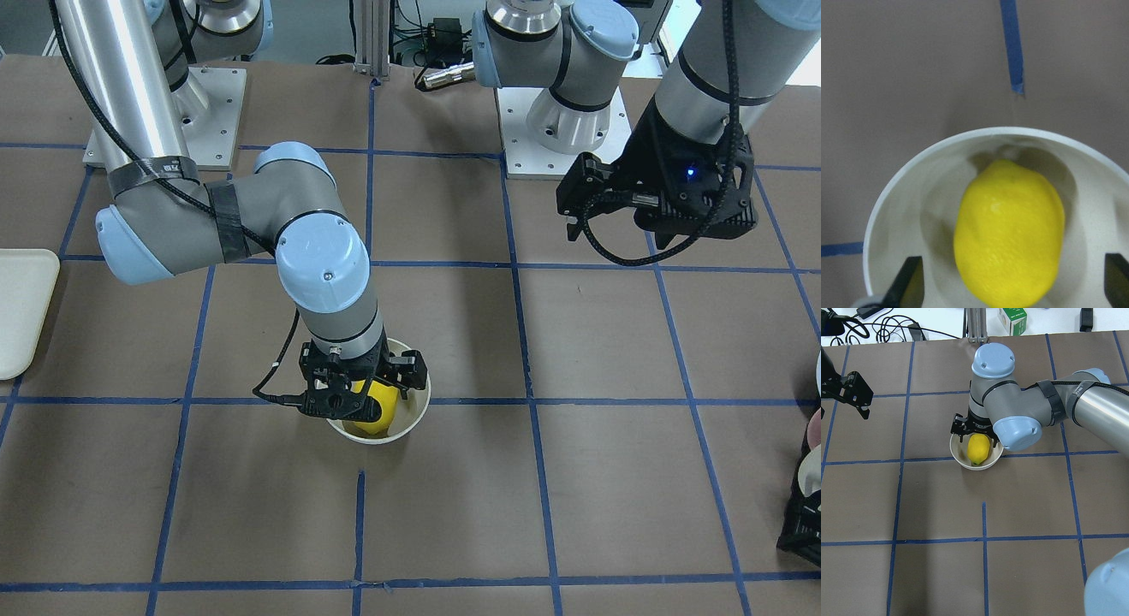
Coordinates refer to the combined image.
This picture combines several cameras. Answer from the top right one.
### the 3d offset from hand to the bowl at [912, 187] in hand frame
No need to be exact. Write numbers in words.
left fifty-four millimetres / up thirty-nine millimetres / forward seven millimetres

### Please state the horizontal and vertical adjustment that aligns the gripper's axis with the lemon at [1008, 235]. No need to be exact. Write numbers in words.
left two millimetres / up seventeen millimetres

